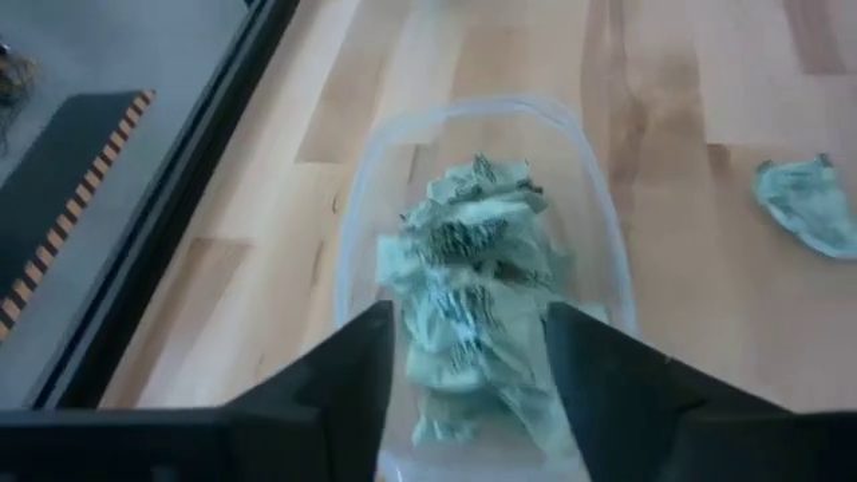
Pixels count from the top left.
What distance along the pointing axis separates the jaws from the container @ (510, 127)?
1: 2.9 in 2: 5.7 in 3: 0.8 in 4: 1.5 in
2
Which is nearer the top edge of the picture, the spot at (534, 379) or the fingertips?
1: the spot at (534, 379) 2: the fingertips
2
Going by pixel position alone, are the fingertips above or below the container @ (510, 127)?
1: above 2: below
2
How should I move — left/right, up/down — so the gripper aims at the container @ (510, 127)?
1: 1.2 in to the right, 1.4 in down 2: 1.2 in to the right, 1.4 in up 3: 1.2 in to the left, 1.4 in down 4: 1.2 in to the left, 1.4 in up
2
